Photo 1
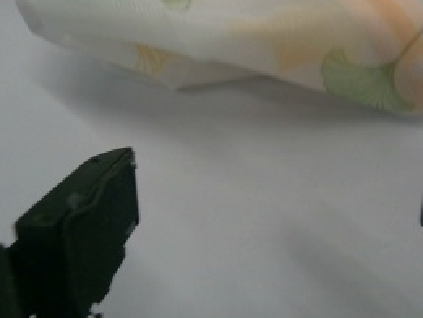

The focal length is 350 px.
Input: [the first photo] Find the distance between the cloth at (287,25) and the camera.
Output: Depth: 13.7 cm.
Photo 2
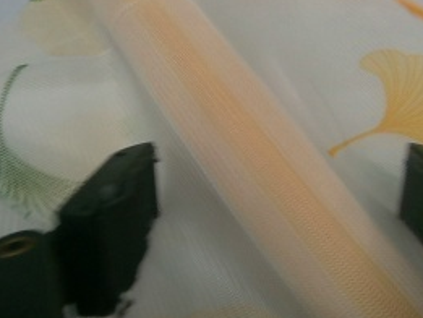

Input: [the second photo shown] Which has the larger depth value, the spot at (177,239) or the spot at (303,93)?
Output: The more distant is the spot at (303,93).
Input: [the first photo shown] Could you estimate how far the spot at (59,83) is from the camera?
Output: Estimated at 23.3 cm.
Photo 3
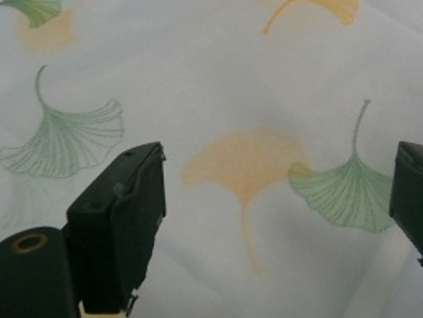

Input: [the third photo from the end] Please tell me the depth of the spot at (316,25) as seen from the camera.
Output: Looks like 13.5 cm.
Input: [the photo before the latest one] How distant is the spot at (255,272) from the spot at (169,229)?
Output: It comes to 3.5 cm.
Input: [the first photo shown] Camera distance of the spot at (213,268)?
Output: I'd say 15.3 cm.
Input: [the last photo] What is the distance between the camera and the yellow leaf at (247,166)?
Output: Maybe 15.3 cm.
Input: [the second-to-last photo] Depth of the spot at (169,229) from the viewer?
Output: Maybe 13.1 cm.
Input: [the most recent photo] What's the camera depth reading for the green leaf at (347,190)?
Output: That's 14.4 cm.
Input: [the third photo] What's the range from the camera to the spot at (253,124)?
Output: The camera is 16.1 cm from the spot at (253,124).
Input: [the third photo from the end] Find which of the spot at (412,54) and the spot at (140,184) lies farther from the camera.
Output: The spot at (140,184).
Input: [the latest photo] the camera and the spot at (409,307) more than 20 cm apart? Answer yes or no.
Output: No
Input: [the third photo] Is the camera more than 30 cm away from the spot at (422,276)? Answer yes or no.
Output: No
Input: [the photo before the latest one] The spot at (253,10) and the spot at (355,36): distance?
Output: ~5.3 cm
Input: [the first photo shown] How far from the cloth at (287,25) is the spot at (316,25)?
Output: About 1.2 cm apart.
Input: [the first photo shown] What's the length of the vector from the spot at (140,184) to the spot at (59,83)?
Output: That's roughly 10.1 cm.
